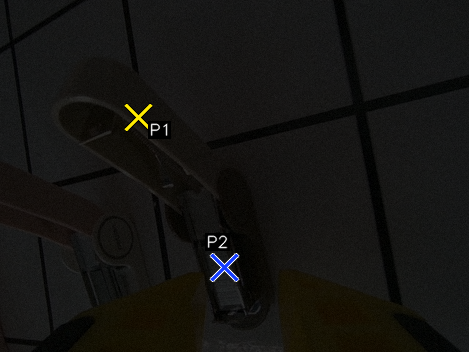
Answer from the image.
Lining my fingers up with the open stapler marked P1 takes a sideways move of 27 millimeters to the left.
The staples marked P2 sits 19 millimeters from the gripper's fingertips.
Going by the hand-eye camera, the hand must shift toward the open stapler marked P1 up.
